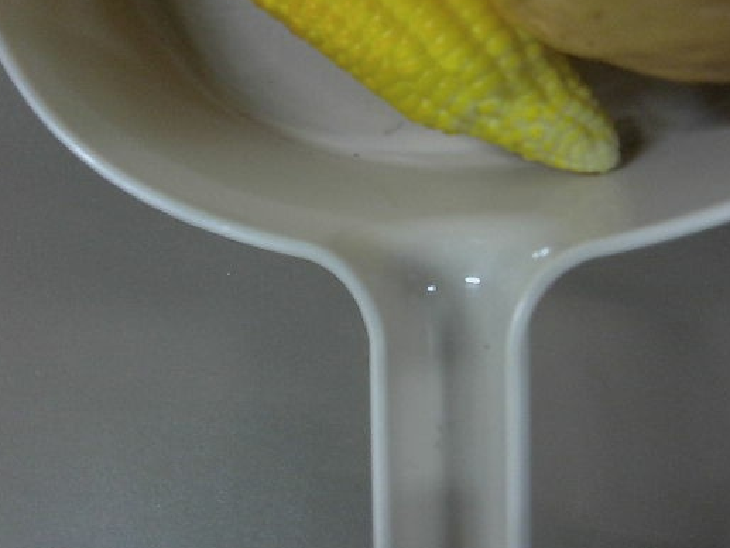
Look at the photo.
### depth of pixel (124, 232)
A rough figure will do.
about 9 inches

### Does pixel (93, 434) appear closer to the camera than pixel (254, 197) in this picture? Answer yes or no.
no

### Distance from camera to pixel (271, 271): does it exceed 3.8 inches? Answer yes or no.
yes

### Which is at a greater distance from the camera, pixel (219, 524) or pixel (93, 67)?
pixel (219, 524)

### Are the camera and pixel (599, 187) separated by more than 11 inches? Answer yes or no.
no

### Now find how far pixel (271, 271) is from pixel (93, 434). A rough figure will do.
about 4 inches

